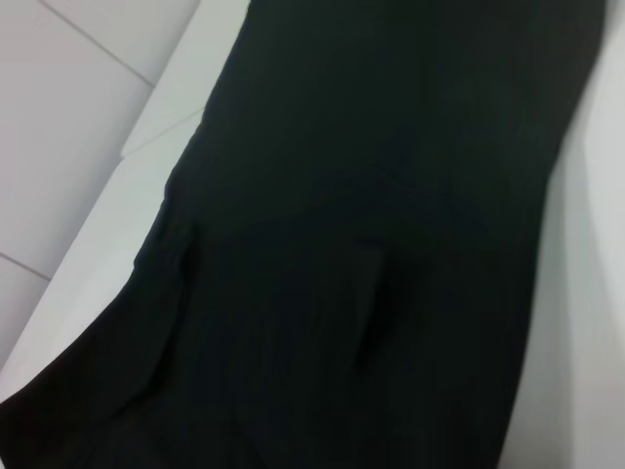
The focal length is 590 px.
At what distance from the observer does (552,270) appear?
0.278m

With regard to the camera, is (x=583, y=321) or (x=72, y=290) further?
(x=72, y=290)

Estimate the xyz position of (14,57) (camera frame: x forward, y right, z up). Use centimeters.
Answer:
(92.9, -47.3, 28.0)

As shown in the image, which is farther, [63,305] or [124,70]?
[124,70]

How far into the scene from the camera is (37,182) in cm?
94.2

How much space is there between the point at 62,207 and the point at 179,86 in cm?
27.5

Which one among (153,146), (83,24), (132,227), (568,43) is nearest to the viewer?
(568,43)

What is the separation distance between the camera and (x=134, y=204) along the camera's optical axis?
76.9 cm

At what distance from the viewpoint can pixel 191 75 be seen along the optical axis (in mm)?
902

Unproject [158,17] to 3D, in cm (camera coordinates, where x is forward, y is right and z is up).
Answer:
(110.1, -29.4, 40.6)

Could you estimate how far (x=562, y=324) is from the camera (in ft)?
0.850

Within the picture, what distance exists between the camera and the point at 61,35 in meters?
0.978

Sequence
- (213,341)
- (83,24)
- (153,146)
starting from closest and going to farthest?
1. (213,341)
2. (153,146)
3. (83,24)

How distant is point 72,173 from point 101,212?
0.151m

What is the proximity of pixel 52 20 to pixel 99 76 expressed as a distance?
109 millimetres

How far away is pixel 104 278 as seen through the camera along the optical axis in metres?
0.698

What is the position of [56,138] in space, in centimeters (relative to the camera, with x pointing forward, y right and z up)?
(96.4, -42.3, 15.9)

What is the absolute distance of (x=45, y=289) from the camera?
0.940 meters

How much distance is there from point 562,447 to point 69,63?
0.979 meters

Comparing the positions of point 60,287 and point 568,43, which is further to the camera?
point 60,287

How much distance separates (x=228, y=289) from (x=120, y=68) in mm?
727

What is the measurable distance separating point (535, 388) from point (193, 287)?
317 millimetres

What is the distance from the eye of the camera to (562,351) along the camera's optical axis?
25.3 centimetres
